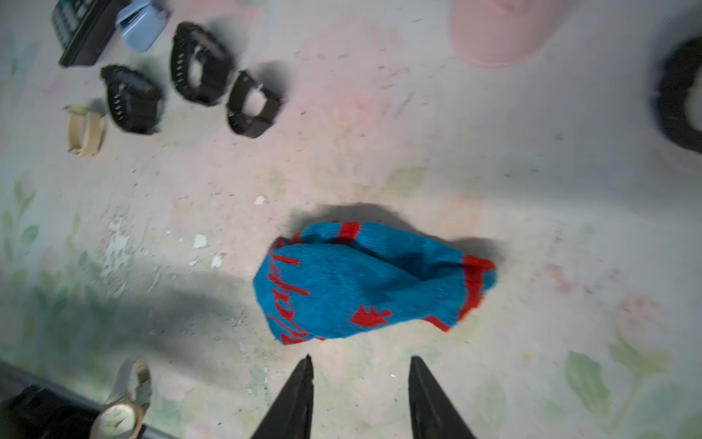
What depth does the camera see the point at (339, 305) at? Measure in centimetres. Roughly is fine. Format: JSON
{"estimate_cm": 20}
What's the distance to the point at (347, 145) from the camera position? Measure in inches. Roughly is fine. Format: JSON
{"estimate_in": 10}
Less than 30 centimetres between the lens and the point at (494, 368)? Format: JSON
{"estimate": true}
